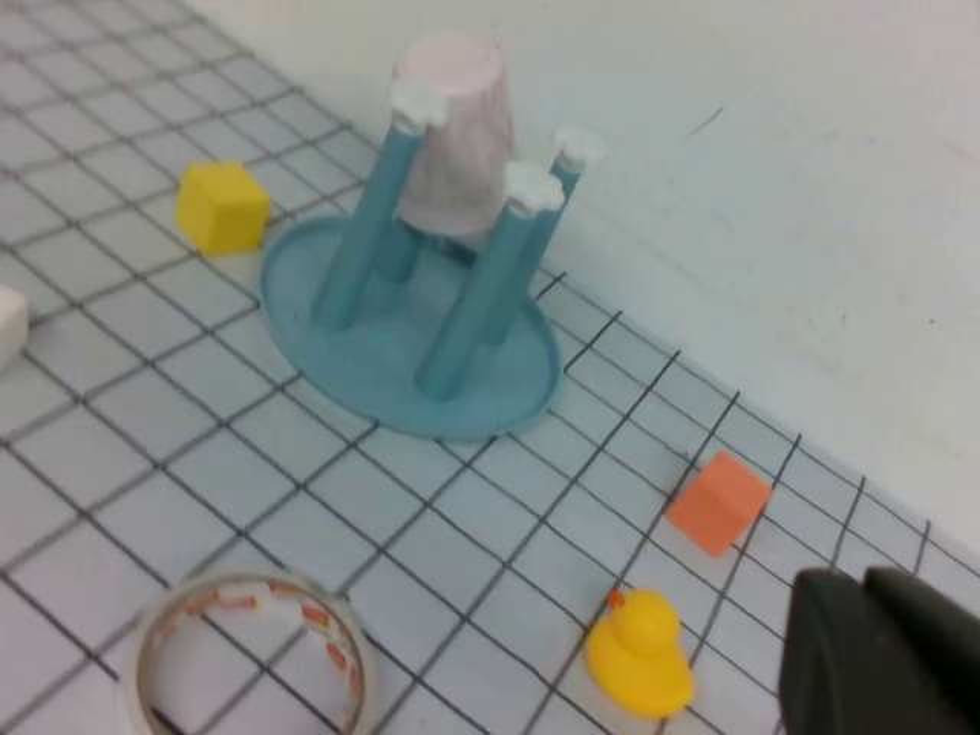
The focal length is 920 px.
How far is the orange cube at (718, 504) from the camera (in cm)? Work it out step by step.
Physical size ≈ 4.8 cm
Opposite edges: (690, 537), (749, 470)
Size in the image = √((749 - 690)² + (537 - 470)²) = 89 px
Depth = focal length · physical size / size in the image = 920 · 4.8 / 89 = 49.6 cm
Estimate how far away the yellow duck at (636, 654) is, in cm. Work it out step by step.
Physical size ≈ 4.1 cm
Opposite edges: (588, 666), (679, 644)
Size in the image = √((679 - 588)² + (666 - 644)²) = 94 px
Depth = focal length · physical size / size in the image = 920 · 4.1 / 94 = 40.1 cm
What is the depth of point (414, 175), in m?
0.47
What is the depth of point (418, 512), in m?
0.44
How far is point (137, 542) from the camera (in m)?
0.37
